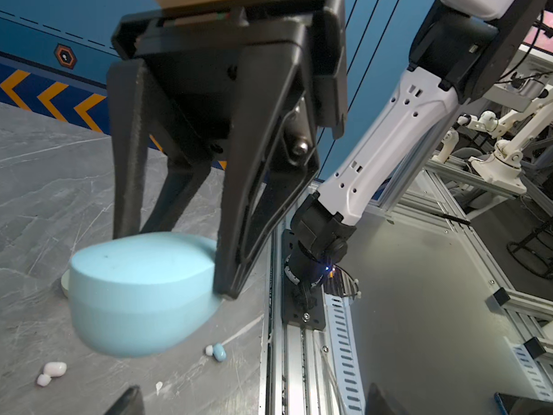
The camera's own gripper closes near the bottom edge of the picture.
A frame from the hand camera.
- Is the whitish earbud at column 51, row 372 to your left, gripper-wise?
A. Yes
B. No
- A.
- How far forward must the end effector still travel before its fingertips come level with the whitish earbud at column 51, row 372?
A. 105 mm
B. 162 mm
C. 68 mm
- B.
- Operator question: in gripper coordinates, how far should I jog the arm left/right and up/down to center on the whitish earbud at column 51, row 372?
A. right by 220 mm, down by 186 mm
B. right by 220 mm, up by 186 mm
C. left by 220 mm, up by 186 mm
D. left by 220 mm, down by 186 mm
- D.
